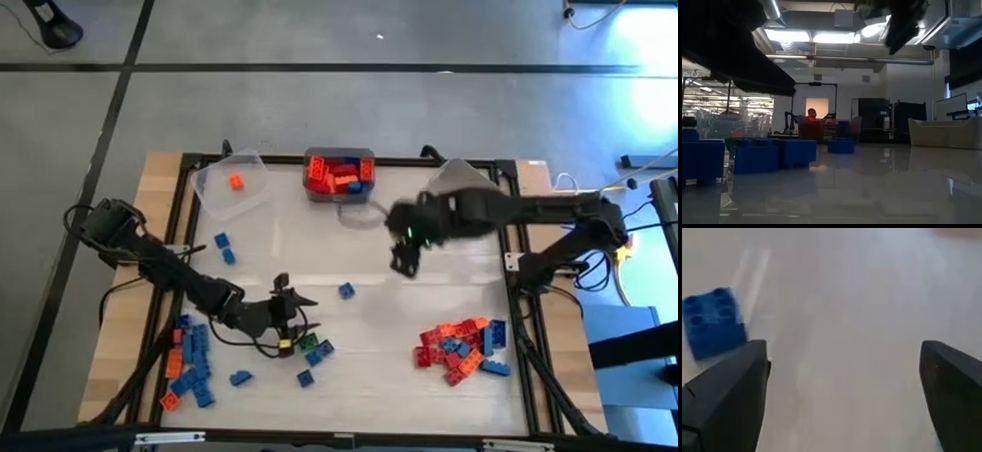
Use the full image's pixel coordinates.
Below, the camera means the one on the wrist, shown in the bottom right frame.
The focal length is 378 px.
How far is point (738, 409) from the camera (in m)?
0.08
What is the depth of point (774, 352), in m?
0.21
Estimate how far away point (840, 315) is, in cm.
23.3
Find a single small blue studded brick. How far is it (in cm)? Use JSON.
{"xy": [710, 322], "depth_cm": 20.5}
